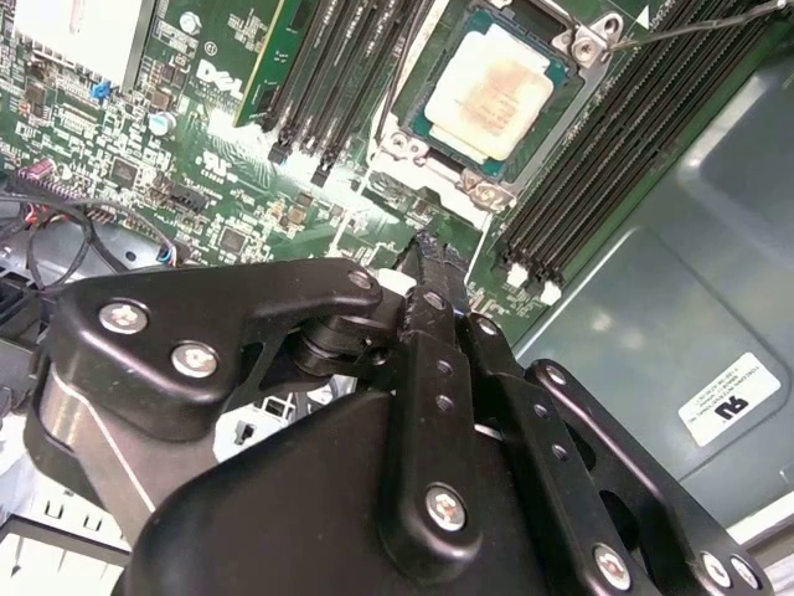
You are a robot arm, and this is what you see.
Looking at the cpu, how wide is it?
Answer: 1.7 inches
